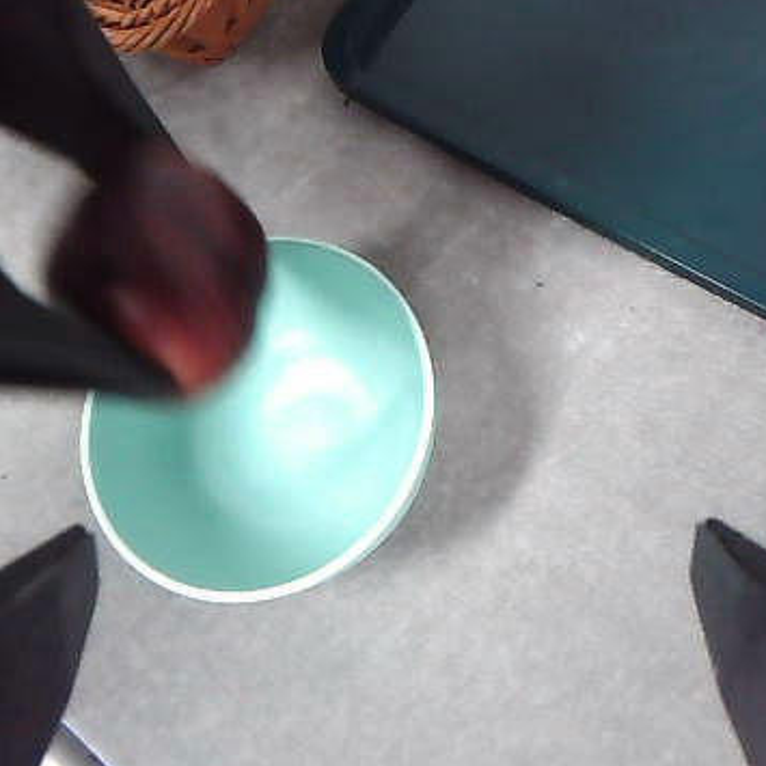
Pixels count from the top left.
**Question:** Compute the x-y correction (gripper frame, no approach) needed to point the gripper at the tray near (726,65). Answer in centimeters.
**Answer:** right 12.4 cm, then up 2.9 cm

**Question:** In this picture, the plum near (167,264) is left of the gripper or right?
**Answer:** left

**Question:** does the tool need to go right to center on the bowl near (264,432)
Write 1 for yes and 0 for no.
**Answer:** 0

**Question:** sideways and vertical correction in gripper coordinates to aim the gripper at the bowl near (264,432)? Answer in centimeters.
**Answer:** left 5.0 cm, then down 10.1 cm

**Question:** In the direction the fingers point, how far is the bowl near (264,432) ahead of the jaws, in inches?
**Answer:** 8.8 in

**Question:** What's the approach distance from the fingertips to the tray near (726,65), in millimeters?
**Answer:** 272 mm

